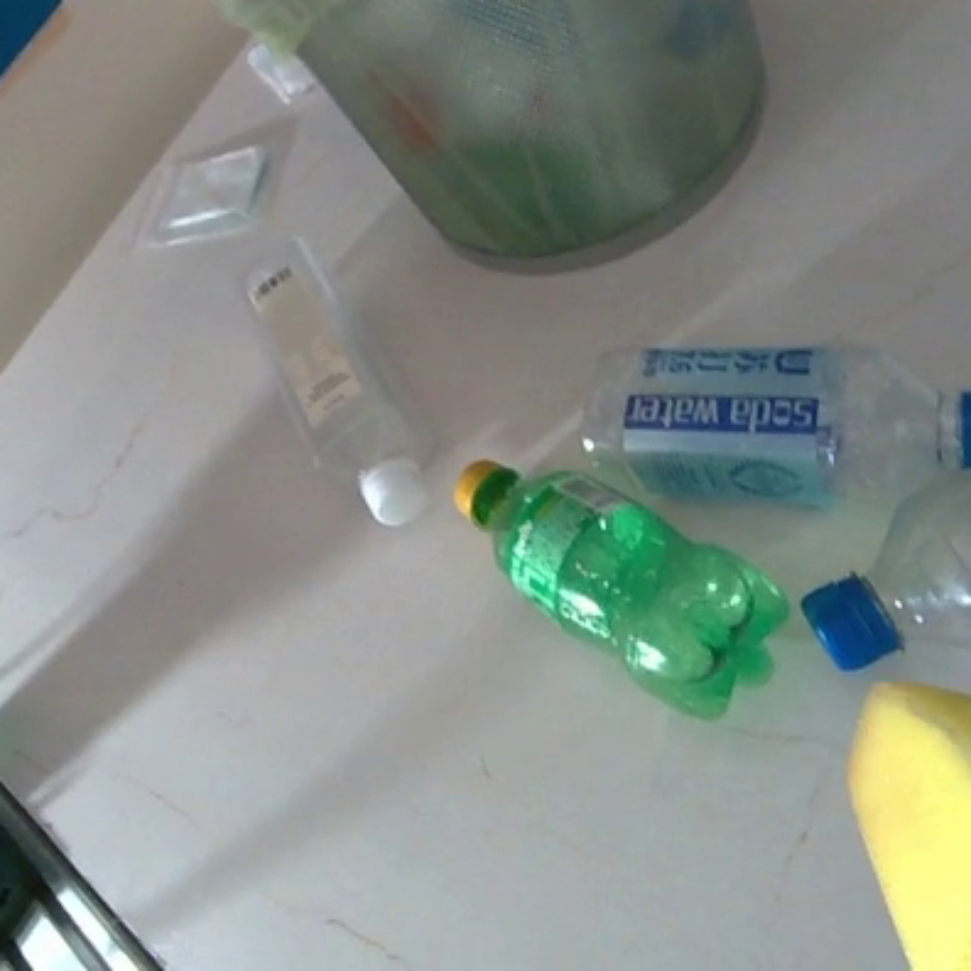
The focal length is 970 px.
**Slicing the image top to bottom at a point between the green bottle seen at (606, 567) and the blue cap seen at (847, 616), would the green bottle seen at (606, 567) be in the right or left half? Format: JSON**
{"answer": "left"}

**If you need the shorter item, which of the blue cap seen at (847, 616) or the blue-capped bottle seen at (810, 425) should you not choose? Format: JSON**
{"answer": "the blue-capped bottle"}

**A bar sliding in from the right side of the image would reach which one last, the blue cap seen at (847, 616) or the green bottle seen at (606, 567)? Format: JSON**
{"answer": "the green bottle"}

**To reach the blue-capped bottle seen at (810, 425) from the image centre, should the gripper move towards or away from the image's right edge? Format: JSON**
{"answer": "towards"}

